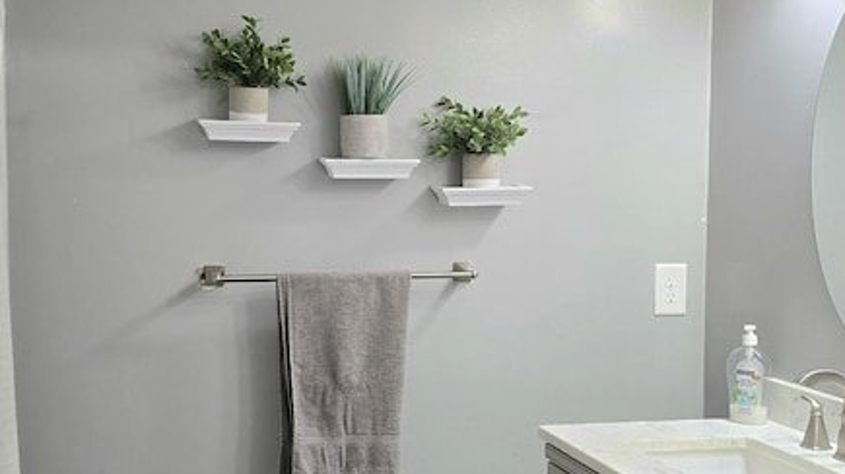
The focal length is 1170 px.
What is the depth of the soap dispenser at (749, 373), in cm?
256.4
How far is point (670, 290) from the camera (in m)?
2.887
